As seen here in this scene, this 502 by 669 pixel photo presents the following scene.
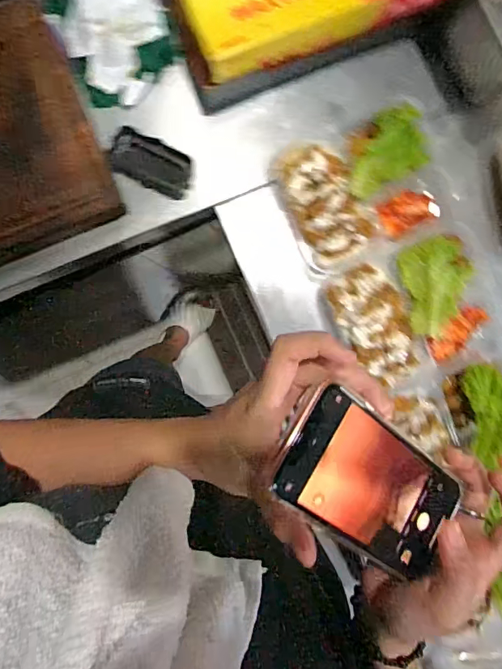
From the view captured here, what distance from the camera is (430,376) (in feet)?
2.032

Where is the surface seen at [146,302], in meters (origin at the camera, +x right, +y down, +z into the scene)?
(-0.299, -0.091, 1.344)

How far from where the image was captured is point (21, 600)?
182mm

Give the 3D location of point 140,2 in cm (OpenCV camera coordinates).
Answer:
(-13.7, -41.3, 58.6)

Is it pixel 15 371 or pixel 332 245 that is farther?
pixel 15 371

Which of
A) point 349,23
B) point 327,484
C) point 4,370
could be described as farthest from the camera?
point 4,370

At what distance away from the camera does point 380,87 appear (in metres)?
0.635

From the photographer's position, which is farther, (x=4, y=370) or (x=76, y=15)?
(x=4, y=370)

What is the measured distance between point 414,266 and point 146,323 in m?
0.921

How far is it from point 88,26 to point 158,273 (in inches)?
31.52

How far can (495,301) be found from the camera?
0.630 m

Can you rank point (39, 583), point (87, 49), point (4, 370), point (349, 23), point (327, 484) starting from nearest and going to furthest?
point (39, 583), point (327, 484), point (349, 23), point (87, 49), point (4, 370)

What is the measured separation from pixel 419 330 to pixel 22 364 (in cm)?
108.3

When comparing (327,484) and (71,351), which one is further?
(71,351)

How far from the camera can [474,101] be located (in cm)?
60.9

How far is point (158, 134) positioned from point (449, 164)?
1.312 feet

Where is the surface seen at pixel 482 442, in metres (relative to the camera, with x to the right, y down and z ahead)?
(0.294, 0.137, 0.598)

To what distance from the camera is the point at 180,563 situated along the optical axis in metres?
0.201

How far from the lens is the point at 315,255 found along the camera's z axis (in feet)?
2.032

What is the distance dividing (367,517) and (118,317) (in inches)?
45.69

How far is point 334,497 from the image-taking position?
0.276 m

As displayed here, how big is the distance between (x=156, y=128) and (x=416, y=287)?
401 millimetres

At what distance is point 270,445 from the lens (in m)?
0.275
